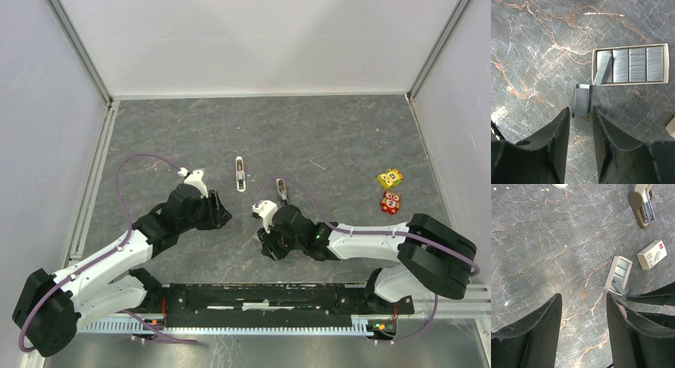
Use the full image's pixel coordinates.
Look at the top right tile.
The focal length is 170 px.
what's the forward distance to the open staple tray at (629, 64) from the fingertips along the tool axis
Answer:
0.019 m
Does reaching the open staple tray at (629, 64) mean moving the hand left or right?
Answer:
Right
